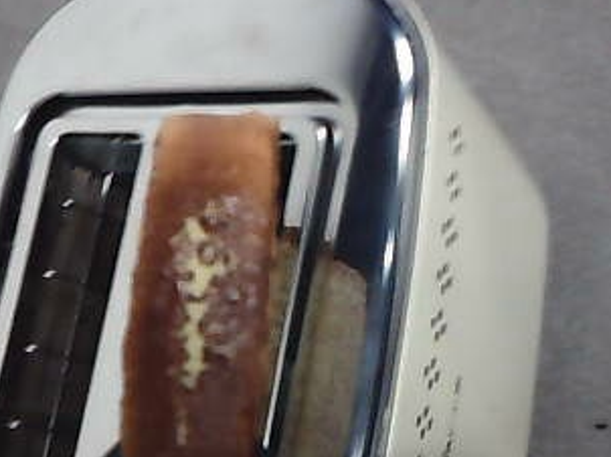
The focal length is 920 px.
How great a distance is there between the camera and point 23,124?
0.307 m

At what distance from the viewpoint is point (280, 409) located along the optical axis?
235 mm

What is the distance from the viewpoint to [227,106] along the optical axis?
0.271 metres

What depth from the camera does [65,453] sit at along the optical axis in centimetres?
29.5

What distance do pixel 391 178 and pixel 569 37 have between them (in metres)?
0.216

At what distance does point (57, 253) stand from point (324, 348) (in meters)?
0.111

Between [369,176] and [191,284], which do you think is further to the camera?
[369,176]

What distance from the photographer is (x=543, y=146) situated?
41.8 cm

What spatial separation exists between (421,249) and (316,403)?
0.049 m

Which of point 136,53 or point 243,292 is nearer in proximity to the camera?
point 243,292

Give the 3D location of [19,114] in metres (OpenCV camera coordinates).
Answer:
(-0.098, -0.040, 0.309)

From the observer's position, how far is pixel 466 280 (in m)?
0.282

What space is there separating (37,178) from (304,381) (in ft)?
0.406

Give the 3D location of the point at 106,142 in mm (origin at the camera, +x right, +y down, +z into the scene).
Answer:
(-65, -29, 298)

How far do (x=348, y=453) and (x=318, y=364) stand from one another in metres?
0.023

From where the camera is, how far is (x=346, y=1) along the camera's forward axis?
0.263 m

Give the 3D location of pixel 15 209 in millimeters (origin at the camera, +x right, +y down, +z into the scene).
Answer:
(-98, -7, 301)

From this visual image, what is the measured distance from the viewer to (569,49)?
16.71 inches

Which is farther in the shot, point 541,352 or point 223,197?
point 541,352

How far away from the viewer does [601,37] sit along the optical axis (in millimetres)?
420

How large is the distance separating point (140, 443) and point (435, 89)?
0.569ft

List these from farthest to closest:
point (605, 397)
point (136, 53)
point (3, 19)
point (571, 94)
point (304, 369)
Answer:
point (3, 19) → point (571, 94) → point (605, 397) → point (136, 53) → point (304, 369)

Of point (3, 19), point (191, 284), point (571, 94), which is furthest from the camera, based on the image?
point (3, 19)
